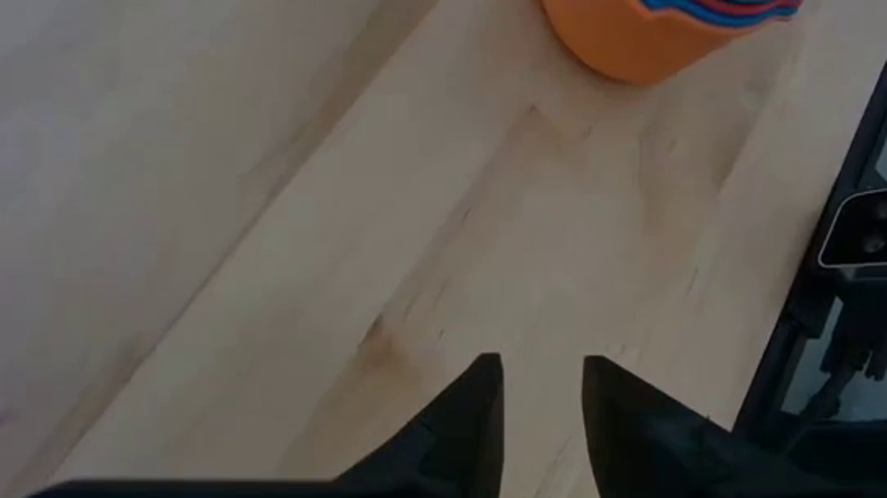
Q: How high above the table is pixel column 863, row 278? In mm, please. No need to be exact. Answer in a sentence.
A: Measured up from the table, pixel column 863, row 278 is at 32 mm.
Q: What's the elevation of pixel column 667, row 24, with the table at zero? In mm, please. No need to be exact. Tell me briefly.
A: Pixel column 667, row 24 is 46 mm above the table.
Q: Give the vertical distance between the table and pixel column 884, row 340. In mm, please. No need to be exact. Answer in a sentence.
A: Measured up from the table, pixel column 884, row 340 is at 38 mm.
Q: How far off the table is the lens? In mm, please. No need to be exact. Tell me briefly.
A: The camera is 175 mm above the table.
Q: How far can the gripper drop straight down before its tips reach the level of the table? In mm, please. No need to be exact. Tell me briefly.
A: The tool tip's height over the table is 77 mm.
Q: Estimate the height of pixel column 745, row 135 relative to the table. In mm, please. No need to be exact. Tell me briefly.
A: Pixel column 745, row 135 is 0 mm above the table.
